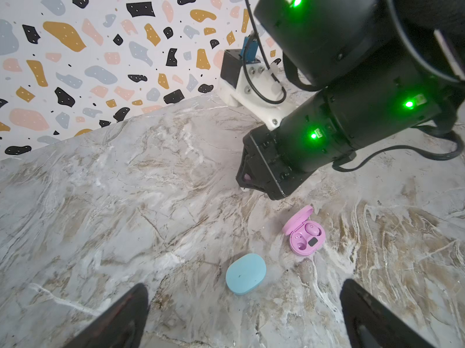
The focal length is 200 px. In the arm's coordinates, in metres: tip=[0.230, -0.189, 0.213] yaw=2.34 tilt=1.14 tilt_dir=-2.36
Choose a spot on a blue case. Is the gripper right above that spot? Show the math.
Blue case: at (246, 272)
Where the gripper would land: (248, 330)
Offset right in the picture ~ -0.001 m
Offset up in the picture ~ 0.059 m
Picture right, in the arm's axes = (cos(yaw), sin(yaw)) = (cos(2.34), sin(2.34)) = (-0.696, 0.718)
Picture up, in the arm's axes = (-sin(yaw), cos(yaw)) = (-0.718, -0.696)
Move = offset right * picture right + offset up * picture up = -0.001 * (-0.696, 0.718) + 0.059 * (-0.718, -0.696) = (-0.042, -0.042) m
Goal = tip + move = (0.230, -0.189) + (-0.042, -0.042) = (0.188, -0.231) m
Length of the move = sqrt((-0.042)**2 + (-0.042)**2) = 0.059 m
Lined up (within 0.02 m)? 0.059 >= 0.02, so no
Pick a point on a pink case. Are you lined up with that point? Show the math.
Pink case: at (302, 239)
Where the gripper would land: (248, 330)
Offset right in the picture ~ 0.087 m
Offset up in the picture ~ 0.103 m
Picture right, in the arm's axes = (cos(yaw), sin(yaw)) = (cos(2.34), sin(2.34)) = (-0.696, 0.718)
Picture up, in the arm's axes = (-sin(yaw), cos(yaw)) = (-0.718, -0.696)
Move = offset right * picture right + offset up * picture up = 0.087 * (-0.696, 0.718) + 0.103 * (-0.718, -0.696) = (-0.135, -0.009) m
Goal = tip + move = (0.230, -0.189) + (-0.135, -0.009) = (0.095, -0.198) m
Length of the move = sqrt((-0.135)**2 + (-0.009)**2) = 0.135 m
Lined up (within 0.02 m)? 0.135 >= 0.02, so no
